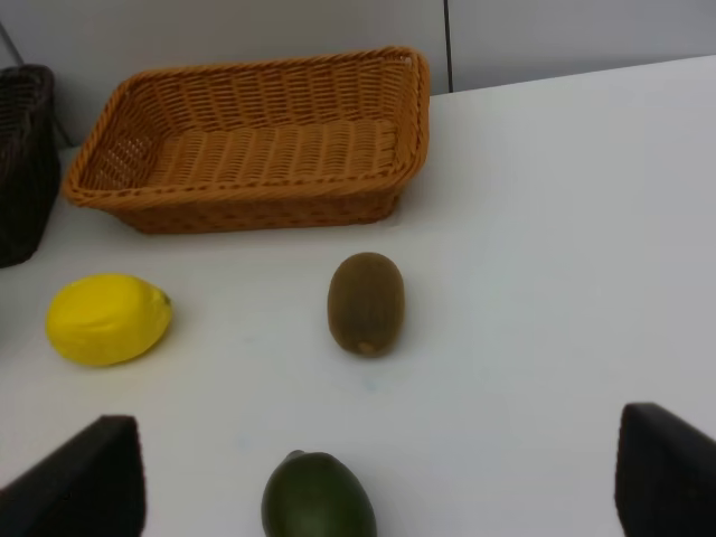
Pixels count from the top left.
How far would my fingertips travel in a straight line to get to the lemon?
That's about 37.3 centimetres.
Is the dark green fruit near (x=314, y=498) found on the right side of the jaws from the camera's view? (Y/N)
N
remaining end effector advance to the dark green fruit near (x=314, y=498)?
About 17.5 centimetres.
